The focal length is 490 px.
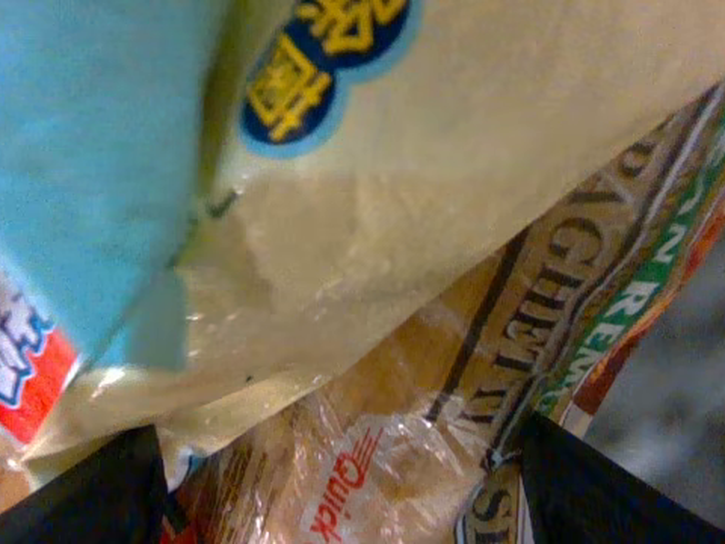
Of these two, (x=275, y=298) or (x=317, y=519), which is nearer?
(x=275, y=298)

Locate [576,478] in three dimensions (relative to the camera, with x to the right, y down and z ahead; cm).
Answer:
(3.3, 3.2, 7.6)

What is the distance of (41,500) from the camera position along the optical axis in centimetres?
6.3

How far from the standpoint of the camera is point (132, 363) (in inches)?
2.80

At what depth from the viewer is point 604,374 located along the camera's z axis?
9.2 cm

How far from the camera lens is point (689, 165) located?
0.072 m

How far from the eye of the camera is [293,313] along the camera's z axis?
0.067m

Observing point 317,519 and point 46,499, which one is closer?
point 46,499

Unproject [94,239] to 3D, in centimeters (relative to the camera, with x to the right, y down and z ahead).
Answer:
(-3.6, -0.4, 6.4)

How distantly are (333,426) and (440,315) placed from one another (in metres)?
0.028

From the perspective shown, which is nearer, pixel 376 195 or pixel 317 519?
pixel 376 195

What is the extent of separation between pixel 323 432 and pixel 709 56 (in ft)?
0.259

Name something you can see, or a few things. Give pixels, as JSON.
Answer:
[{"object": "packets", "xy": [464, 182]}]

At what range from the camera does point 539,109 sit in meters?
0.061

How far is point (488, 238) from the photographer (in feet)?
0.221

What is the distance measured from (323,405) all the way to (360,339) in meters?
0.019

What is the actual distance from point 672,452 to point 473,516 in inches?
2.56

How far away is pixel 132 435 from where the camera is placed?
0.083 m
